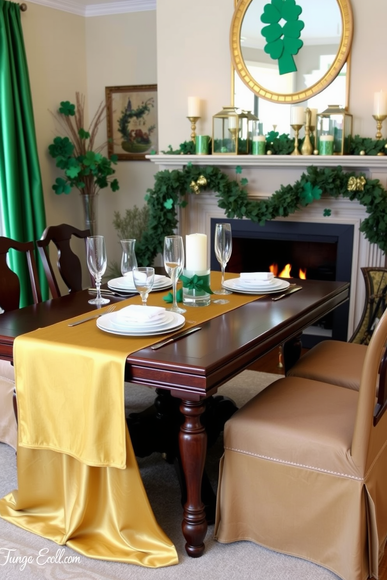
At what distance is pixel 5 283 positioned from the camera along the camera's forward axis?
263cm

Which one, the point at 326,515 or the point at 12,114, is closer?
the point at 326,515

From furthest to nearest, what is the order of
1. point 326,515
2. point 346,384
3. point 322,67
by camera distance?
point 322,67, point 346,384, point 326,515

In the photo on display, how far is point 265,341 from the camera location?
2.03 metres

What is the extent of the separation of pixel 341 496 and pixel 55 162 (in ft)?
13.0

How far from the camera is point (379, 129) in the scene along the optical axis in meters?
3.75

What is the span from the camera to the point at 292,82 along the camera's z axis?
13.1 ft

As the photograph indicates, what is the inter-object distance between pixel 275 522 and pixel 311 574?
190 millimetres

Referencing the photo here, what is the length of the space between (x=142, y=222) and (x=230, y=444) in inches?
134

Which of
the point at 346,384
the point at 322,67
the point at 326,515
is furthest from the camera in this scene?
the point at 322,67

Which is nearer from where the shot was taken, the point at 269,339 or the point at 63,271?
the point at 269,339

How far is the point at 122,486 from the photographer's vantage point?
2.01 m

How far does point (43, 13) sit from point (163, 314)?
3.69 metres

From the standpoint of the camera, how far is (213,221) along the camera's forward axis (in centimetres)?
452

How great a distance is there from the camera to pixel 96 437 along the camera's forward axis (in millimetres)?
1917

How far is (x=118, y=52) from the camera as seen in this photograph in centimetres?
516

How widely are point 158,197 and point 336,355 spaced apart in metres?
2.07

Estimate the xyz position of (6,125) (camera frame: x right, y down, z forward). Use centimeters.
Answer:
(-135, -119, 437)

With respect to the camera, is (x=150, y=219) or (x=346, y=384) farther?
(x=150, y=219)

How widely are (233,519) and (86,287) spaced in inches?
158

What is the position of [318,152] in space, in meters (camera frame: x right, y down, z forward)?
(0.80, -0.88, 3.91)

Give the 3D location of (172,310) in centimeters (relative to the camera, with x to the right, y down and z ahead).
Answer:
(-8, 8, 231)

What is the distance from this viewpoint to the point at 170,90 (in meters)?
4.41
